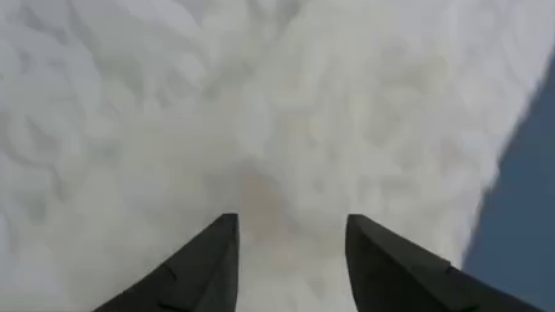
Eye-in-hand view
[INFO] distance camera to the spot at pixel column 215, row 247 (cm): 8.1
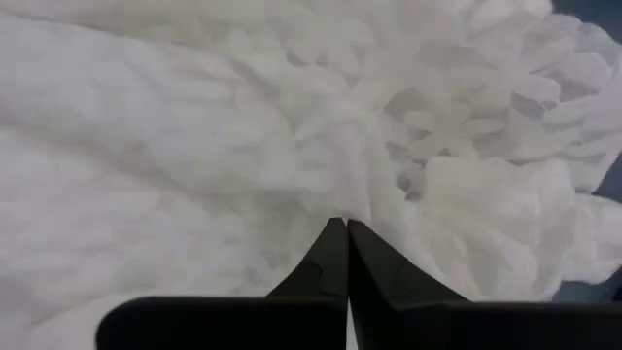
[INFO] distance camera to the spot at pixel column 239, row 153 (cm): 14.3
